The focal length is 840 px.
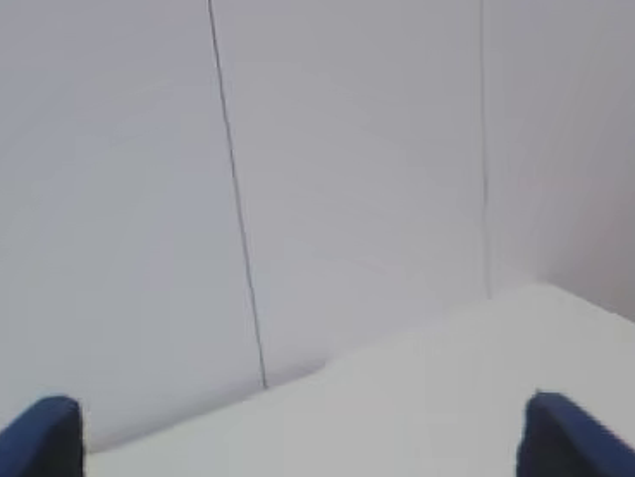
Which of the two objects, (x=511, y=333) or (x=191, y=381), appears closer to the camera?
(x=191, y=381)

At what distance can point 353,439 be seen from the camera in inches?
42.77

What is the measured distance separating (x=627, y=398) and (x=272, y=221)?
0.515 metres

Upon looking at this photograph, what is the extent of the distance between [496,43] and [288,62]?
32.6cm

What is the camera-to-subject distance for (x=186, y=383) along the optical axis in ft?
3.833

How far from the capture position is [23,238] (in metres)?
0.991

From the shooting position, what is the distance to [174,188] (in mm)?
1072

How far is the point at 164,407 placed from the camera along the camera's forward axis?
116.1 centimetres

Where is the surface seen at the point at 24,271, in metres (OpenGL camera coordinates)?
(-0.351, -0.039, -1.004)

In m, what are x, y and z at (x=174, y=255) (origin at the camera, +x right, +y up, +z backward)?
(-0.187, -0.023, -1.100)

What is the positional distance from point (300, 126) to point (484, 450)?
475 millimetres

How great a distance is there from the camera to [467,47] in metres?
1.206

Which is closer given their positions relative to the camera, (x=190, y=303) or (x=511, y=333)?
(x=190, y=303)

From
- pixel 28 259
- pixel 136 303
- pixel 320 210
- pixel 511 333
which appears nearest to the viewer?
pixel 28 259

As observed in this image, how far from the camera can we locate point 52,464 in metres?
0.103

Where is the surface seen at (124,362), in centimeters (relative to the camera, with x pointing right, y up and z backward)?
(-25.5, -16.4, -111.0)

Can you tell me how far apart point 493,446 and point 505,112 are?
500 millimetres

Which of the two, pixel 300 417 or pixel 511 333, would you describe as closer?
pixel 300 417

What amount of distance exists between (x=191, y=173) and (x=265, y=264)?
17.8 cm

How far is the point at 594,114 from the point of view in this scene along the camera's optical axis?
1346 mm

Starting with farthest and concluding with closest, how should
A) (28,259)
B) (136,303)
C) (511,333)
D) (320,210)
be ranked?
(511,333) → (320,210) → (136,303) → (28,259)

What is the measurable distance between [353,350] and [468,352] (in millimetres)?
171

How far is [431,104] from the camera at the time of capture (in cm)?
121.1
